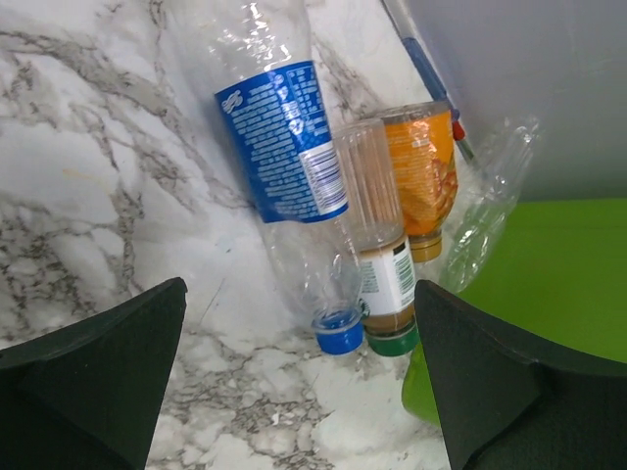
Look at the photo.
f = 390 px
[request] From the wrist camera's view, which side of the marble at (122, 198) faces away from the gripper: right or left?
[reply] Left
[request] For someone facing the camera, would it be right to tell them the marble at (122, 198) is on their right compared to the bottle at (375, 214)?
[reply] Yes
